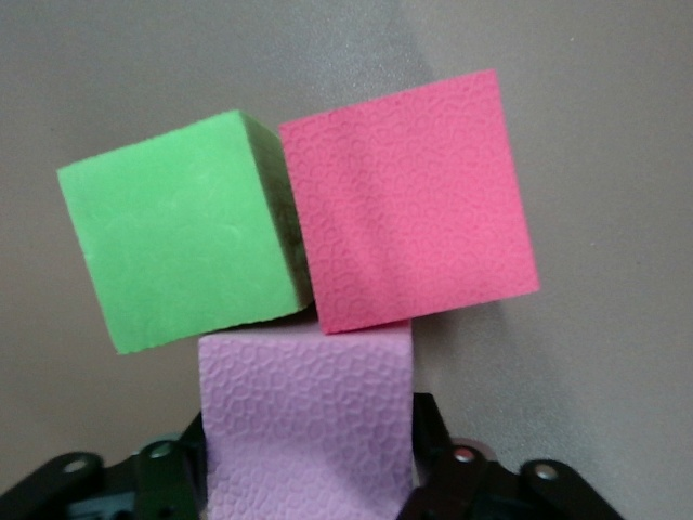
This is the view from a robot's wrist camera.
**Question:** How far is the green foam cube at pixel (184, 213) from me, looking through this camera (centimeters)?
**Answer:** 12.1 centimeters.

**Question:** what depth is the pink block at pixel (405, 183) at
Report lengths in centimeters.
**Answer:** 11.3 centimeters.

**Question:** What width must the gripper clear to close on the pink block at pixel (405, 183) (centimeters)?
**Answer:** 5.9 centimeters.

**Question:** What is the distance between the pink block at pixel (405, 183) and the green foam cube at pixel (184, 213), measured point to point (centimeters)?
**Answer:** 6.3 centimeters.

